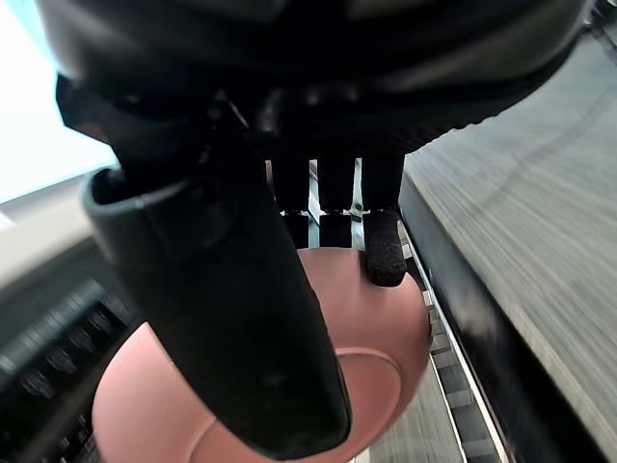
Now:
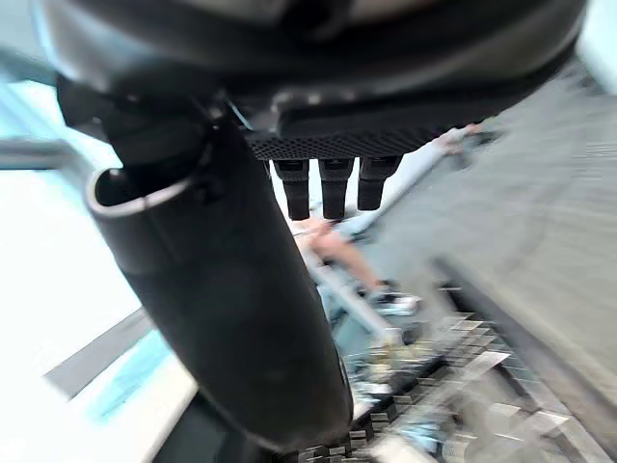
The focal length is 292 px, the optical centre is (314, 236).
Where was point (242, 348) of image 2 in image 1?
on the gripper
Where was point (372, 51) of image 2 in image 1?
on the gripper
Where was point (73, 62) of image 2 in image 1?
on the gripper
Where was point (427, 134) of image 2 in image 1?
on the gripper
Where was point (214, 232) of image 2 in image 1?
on the gripper
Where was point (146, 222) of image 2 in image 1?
on the gripper
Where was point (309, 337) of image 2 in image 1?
on the gripper
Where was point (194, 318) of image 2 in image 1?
on the gripper
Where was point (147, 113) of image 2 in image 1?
on the gripper
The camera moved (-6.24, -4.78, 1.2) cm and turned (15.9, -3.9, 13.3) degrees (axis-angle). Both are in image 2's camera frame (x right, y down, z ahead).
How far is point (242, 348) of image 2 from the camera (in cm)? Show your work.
In image 1: it moves with the camera, so can't triangulate
Depth by eye ≈ 6.5 cm
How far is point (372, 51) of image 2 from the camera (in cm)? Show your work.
In image 1: it moves with the camera, so can't triangulate
Depth by eye ≈ 4.3 cm
